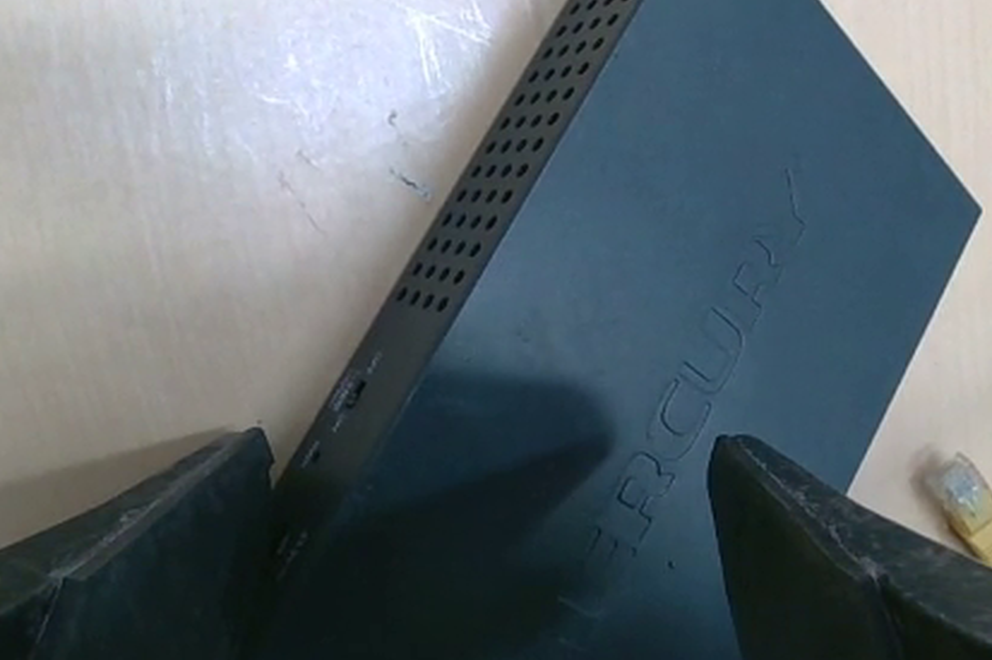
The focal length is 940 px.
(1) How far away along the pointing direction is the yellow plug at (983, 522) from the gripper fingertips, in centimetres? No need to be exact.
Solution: 4 cm
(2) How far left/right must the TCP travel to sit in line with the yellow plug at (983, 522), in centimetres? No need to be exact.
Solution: right 13 cm
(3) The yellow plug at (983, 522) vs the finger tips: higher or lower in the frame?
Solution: lower
